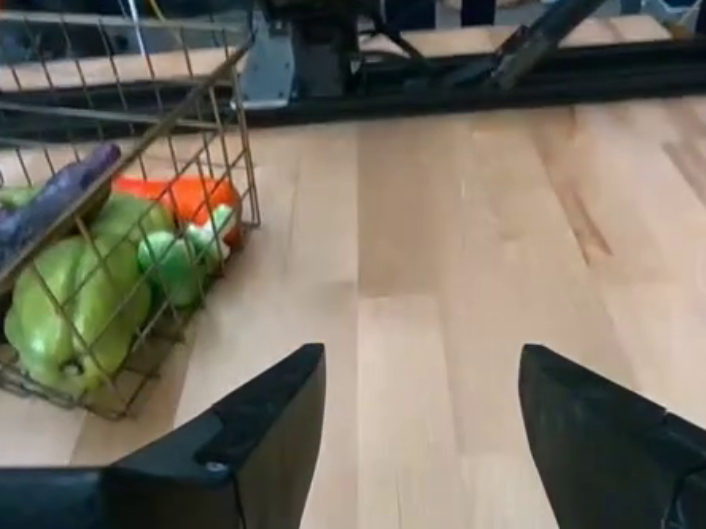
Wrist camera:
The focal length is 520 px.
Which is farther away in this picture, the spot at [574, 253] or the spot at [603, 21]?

the spot at [603, 21]

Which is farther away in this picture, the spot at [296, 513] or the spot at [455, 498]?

the spot at [455, 498]

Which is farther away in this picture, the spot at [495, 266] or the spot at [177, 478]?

the spot at [495, 266]

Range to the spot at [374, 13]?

41.5 cm

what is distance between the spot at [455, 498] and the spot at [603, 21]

54.2 cm

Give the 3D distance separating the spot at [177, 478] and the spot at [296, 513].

4.4 cm

